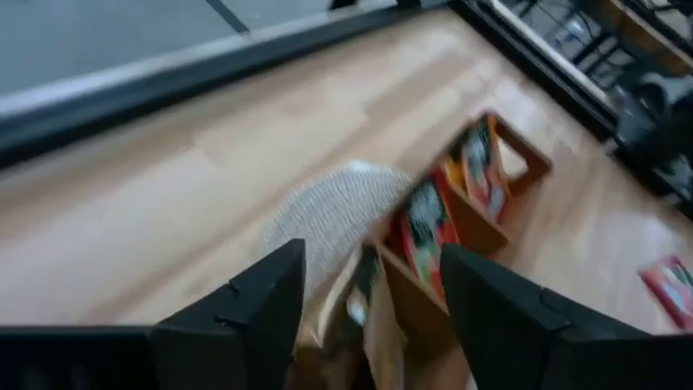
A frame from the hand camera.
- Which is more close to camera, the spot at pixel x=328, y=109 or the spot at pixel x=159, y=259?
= spot at pixel x=159, y=259
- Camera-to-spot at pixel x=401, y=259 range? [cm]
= 18.0
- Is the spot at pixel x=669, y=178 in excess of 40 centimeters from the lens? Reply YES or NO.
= YES.
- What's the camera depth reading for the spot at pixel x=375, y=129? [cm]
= 31.3
